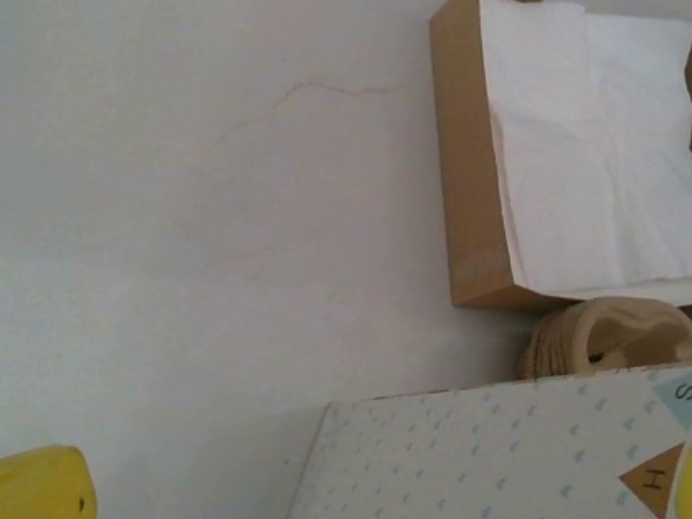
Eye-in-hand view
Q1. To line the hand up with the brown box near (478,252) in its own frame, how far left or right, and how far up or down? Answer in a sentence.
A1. Move 5.6 cm right and 9.8 cm down.

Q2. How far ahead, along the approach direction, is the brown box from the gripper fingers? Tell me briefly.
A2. About 26.3 cm, forward only.

